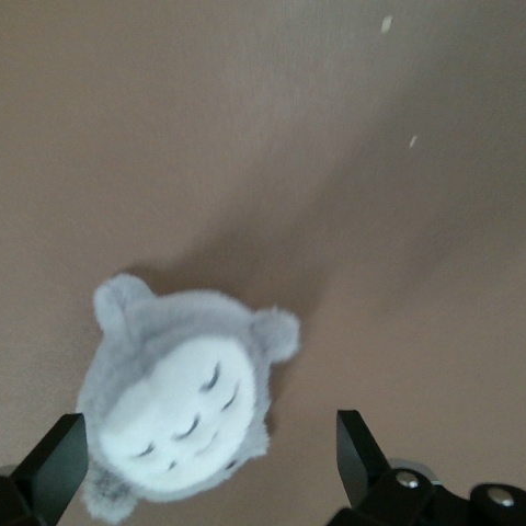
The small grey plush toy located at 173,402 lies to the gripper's left.
